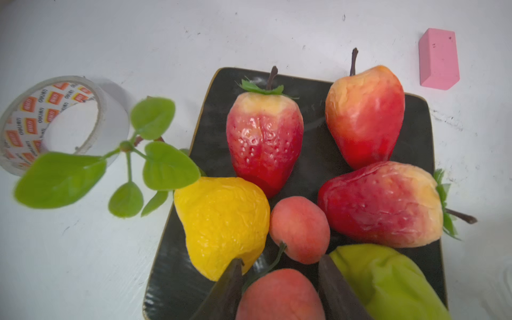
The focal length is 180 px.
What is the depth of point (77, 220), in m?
0.16
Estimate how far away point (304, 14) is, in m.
0.23
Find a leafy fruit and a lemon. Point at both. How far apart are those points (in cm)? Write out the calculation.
Leafy fruit: at (61, 177), depth ≈ 8.3 cm
Lemon: at (223, 208), depth ≈ 9.9 cm
Gap in the image plane ≈ 7.3 cm
Depth gap = 9.9 - 8.3 = 1.6 cm
Total distance = √(gap in the image plane² + depth gap²) = √(7.3² + 1.6²) = 7.5 cm
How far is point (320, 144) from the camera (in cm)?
16.0
